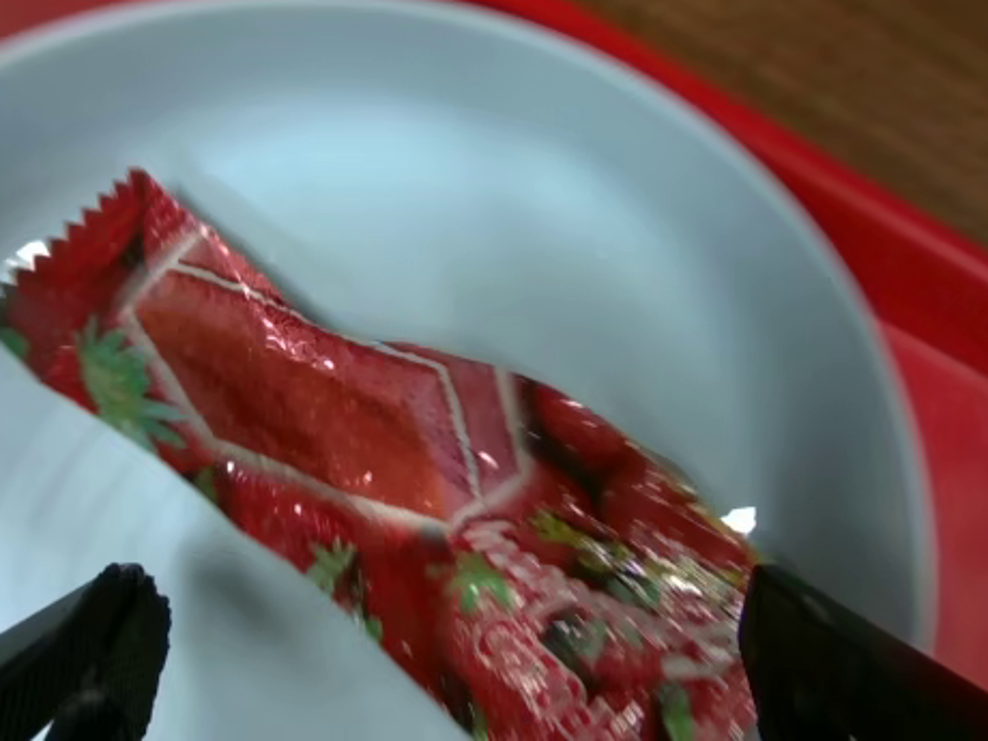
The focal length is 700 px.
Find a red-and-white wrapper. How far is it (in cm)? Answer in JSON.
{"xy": [522, 555], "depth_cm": 11.1}
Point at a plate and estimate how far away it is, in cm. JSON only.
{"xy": [535, 226], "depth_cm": 10.8}
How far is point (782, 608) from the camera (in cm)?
8.4
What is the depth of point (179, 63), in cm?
8.7
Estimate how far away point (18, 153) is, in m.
0.087
